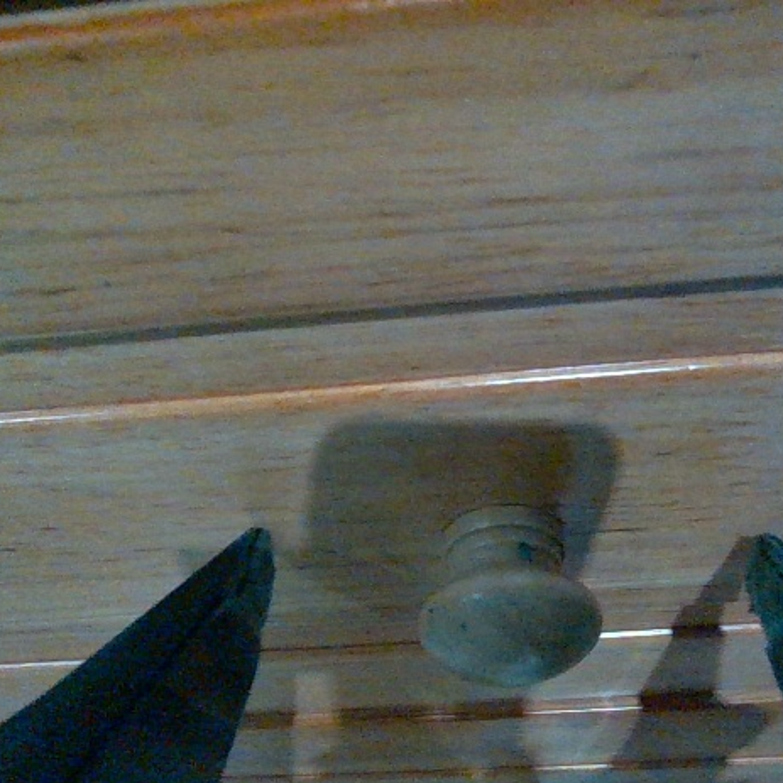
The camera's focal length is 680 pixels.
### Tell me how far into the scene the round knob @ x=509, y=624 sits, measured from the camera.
8.8 centimeters.

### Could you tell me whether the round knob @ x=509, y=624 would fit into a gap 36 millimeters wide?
Yes.

